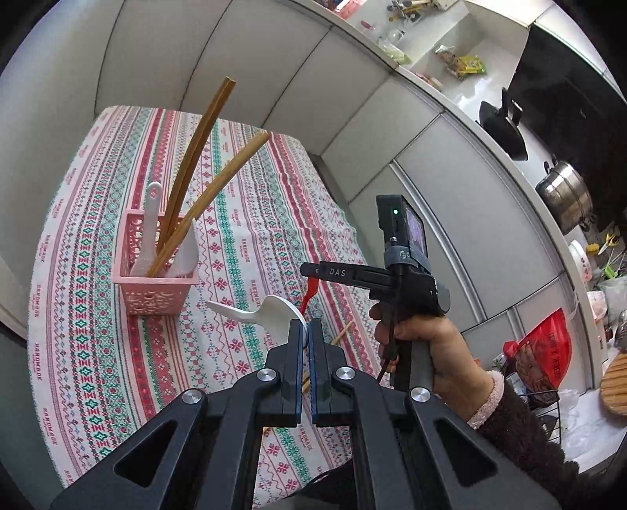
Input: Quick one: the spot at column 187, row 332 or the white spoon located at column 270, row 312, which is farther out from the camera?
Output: the spot at column 187, row 332
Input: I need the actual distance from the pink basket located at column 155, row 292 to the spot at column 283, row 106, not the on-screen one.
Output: about 41.4 inches
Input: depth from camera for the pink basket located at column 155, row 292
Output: about 7.7 inches
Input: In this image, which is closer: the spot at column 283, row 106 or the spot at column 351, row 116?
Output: the spot at column 283, row 106
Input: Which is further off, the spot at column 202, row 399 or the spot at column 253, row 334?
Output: the spot at column 253, row 334
